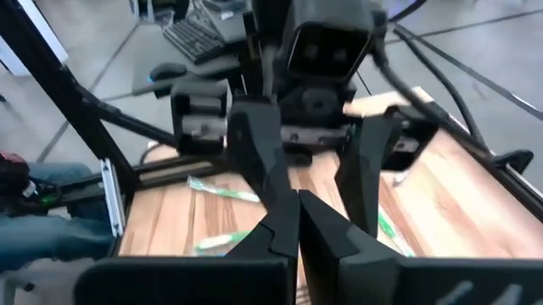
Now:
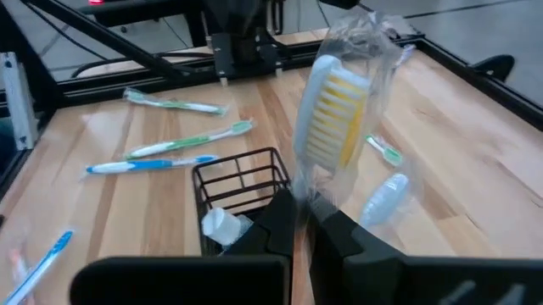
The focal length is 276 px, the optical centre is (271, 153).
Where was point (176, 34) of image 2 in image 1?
hidden
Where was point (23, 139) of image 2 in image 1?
[116, 226]
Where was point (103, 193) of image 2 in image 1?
hidden
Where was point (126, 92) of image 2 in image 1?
[189, 181]
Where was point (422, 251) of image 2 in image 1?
out of view
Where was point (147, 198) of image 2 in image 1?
hidden
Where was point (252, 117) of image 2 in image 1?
hidden
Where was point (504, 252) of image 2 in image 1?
out of view
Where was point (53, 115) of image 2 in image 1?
[133, 198]
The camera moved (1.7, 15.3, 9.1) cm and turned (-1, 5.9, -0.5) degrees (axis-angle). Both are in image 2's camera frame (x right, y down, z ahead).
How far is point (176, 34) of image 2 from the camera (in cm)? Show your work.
In image 1: hidden, so can't triangulate
Estimated depth ≈ 84.6 cm
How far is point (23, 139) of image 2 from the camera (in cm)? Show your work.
In image 1: (116, 226)
Lens distortion: small
Corrected for the turn = (116, 226) rotated by (1, -5.9, 0.5) degrees = (76, 224)
Parallax in y = 224 − 139 = 85 px
Pixels from centre = 224 − 153 = 71 px
Depth = (focal length × move down − pixels from centre × move ahead) / parallax = (276 × 15.3 − 71 × 9.1) / 85 = (4222.8 − 646.1) / 85 = 3576.7 / 85 = 42.1 cm
